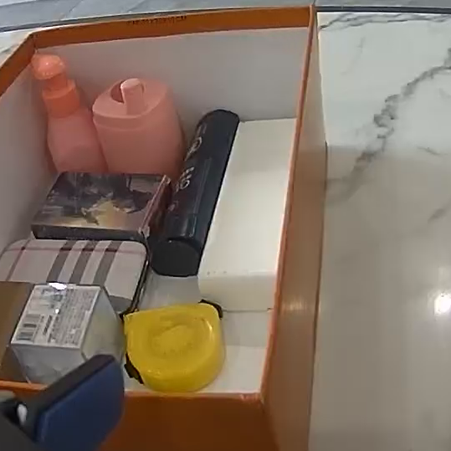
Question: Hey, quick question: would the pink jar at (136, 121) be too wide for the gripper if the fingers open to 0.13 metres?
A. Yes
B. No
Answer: B

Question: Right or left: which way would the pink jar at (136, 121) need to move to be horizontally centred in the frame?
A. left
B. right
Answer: B

